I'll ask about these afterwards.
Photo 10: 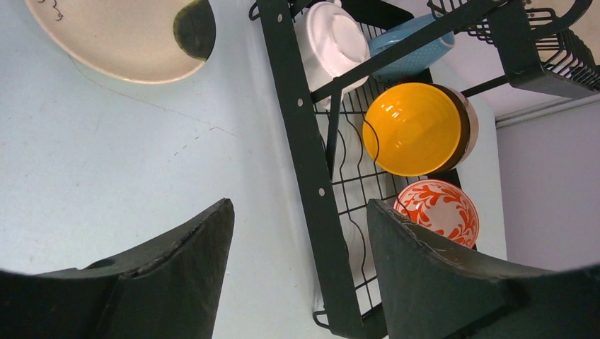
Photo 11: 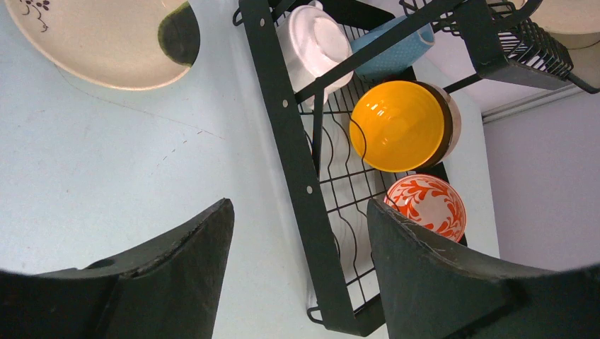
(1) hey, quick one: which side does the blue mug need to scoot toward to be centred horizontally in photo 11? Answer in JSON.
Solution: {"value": "left"}
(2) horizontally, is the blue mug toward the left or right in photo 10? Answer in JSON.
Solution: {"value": "right"}
